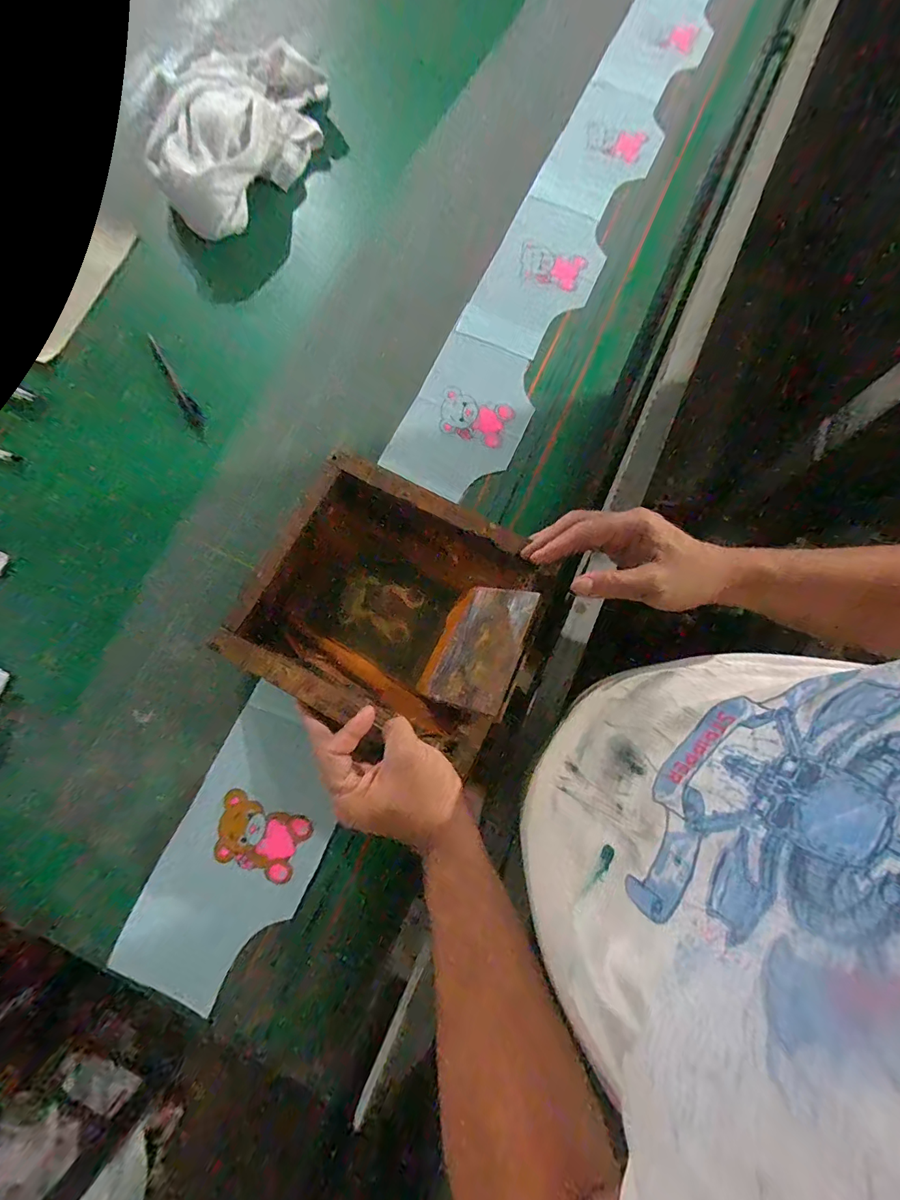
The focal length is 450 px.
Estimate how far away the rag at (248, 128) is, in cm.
58.9
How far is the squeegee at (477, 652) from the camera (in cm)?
41.5
